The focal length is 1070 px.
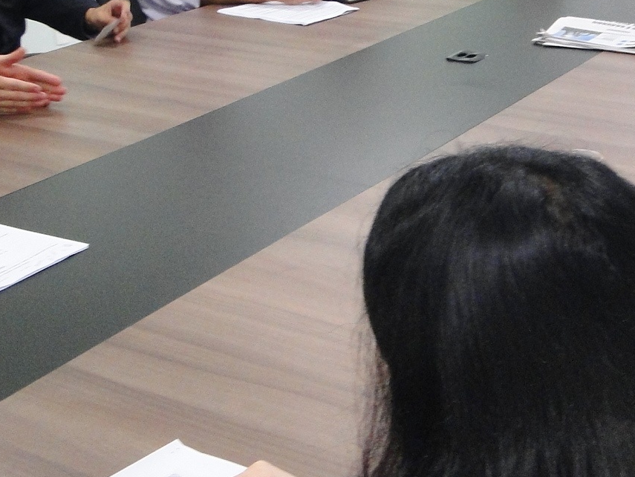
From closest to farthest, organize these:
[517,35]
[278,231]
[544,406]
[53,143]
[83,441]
[544,406] < [83,441] < [278,231] < [53,143] < [517,35]

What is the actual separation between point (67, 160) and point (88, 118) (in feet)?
0.82

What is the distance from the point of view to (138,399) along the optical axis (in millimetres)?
1294

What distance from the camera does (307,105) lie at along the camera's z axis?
227 centimetres

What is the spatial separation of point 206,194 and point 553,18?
4.60ft

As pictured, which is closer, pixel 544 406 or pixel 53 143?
pixel 544 406

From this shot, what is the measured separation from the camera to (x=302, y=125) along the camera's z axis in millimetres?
2155

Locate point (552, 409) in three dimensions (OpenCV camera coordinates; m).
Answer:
(0.14, 0.10, 0.65)

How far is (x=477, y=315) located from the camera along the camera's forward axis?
647 millimetres

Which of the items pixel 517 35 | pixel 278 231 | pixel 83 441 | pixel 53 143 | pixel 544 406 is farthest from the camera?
pixel 517 35

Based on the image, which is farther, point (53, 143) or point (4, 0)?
point (4, 0)

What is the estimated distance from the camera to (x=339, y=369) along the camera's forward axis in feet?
4.35

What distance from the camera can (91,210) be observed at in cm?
181

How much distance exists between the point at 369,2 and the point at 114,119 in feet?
3.81

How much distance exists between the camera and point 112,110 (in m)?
2.32

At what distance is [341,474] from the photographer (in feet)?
3.74

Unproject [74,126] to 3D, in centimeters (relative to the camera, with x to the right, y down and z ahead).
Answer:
(-49, -23, 223)

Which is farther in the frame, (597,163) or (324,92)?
(324,92)

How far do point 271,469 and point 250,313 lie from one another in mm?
442

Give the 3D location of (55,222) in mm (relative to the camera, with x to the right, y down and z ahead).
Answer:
(-419, -29, 1775)

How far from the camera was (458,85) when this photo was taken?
2329mm

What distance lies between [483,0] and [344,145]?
1266 mm

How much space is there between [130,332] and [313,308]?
240mm
